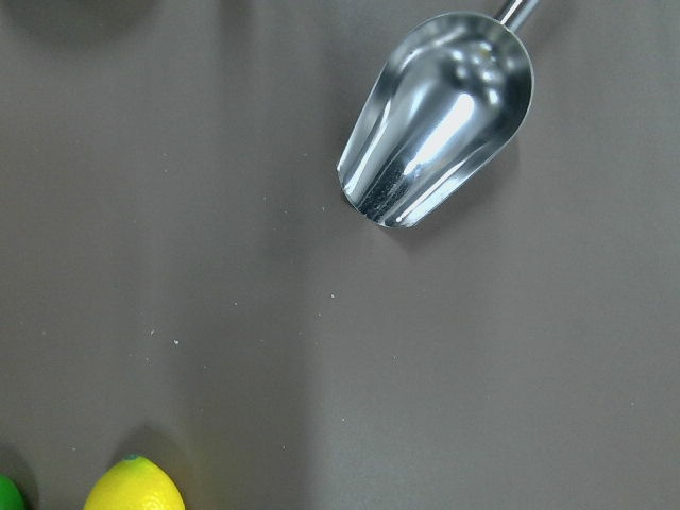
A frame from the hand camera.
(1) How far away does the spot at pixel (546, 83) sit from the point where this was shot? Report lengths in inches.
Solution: 13.9 inches.
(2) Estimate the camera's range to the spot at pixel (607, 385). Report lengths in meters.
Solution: 0.338 meters.
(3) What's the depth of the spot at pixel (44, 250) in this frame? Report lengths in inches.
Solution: 14.4 inches.
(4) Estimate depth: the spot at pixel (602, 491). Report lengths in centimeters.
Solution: 33.4 centimeters.
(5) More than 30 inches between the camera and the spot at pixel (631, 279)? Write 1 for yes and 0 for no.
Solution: 0
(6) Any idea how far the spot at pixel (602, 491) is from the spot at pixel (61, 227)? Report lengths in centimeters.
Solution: 43.0 centimeters.
